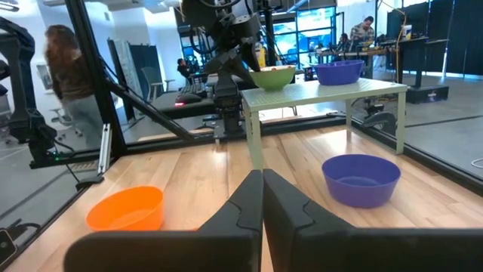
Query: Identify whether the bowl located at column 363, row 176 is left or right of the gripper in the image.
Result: right
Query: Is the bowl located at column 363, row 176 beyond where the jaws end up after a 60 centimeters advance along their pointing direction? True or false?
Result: false
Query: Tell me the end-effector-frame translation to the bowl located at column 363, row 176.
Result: 21.8 centimeters to the right, 17.1 centimeters down, 30.4 centimeters forward
